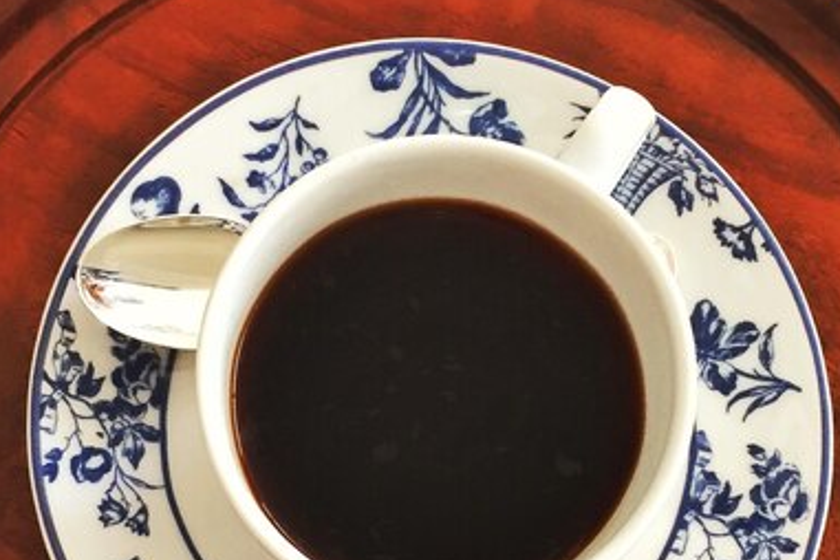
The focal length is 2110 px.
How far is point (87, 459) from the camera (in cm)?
39.5
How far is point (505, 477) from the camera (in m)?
0.392
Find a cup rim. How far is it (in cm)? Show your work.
Location: (228, 353)
Edge pixels: (206, 322), (682, 468)
Size in the image = sqrt((682 - 206)^2 + (468 - 322)^2) = 498 px
Physical size: about 8.5 cm
Distance = focal length * physical size / size in the image = 2110 * 8.5 / 498 = 36.0 cm
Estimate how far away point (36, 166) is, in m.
0.419
